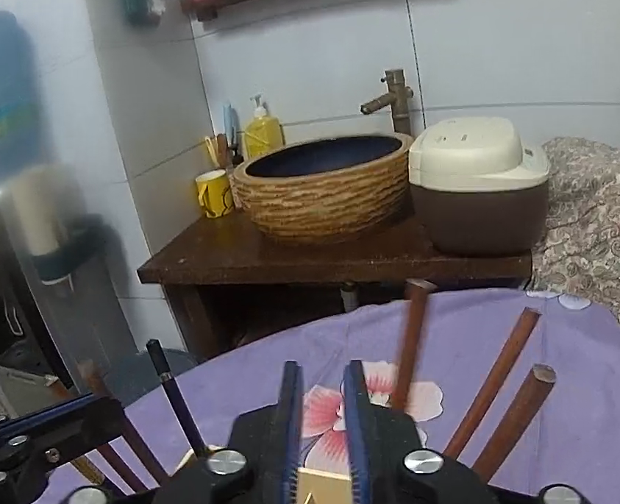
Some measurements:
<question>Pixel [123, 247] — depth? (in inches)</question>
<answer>39.9 inches</answer>
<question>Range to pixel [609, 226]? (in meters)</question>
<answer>0.606 meters</answer>
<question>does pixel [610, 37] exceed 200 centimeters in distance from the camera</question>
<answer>no</answer>
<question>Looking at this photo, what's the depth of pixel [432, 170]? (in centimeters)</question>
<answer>66.1 centimeters</answer>
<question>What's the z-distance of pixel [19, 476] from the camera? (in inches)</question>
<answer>3.9 inches</answer>
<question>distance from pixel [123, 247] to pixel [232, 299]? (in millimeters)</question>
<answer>295 millimeters</answer>
